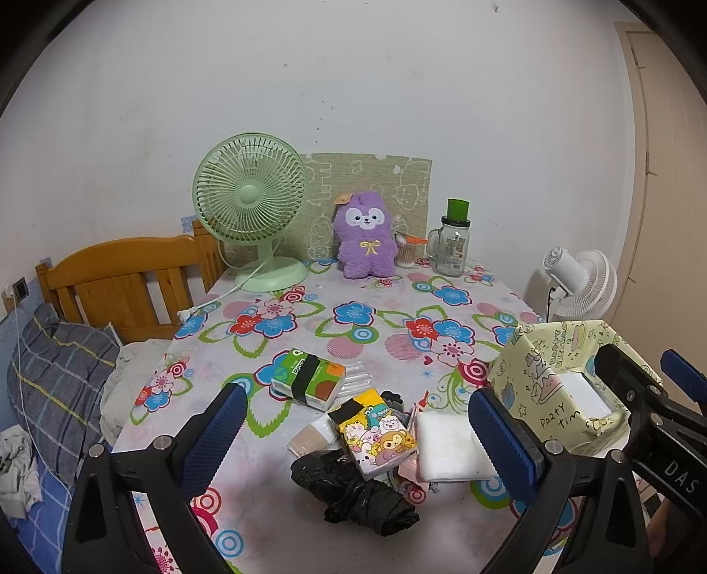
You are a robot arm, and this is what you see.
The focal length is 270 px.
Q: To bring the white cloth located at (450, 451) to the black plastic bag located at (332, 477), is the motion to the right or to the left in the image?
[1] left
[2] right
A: [1]
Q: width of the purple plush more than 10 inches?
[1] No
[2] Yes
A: [1]
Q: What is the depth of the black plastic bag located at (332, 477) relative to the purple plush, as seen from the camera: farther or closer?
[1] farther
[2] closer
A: [2]
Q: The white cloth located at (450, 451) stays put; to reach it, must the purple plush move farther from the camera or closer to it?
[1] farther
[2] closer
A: [2]
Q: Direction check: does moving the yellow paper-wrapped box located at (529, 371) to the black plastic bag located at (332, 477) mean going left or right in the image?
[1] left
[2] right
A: [1]
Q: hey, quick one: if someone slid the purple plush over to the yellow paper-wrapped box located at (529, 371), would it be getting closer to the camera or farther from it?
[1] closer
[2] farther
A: [1]
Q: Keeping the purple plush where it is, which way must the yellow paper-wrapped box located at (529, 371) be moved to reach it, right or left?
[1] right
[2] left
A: [2]
